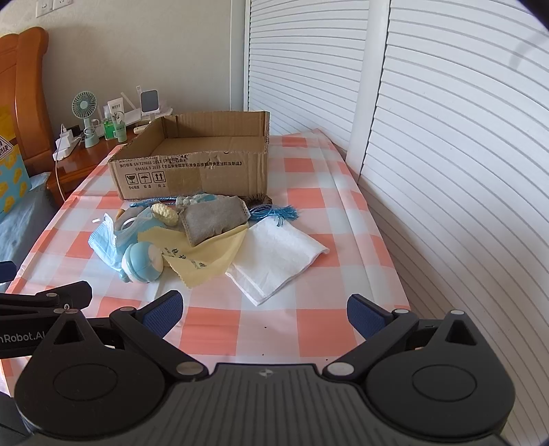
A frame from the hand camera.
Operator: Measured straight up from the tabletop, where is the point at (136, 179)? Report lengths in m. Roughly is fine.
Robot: 0.04
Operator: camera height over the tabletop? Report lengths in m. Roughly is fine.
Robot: 0.22
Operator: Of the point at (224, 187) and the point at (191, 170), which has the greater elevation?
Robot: point at (191, 170)
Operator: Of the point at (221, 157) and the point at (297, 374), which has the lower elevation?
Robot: point at (221, 157)
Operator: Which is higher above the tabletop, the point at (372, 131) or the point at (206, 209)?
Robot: point at (372, 131)
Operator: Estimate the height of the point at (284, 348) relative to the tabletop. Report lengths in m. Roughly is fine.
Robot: 0.00
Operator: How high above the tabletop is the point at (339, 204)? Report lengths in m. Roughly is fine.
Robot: 0.00
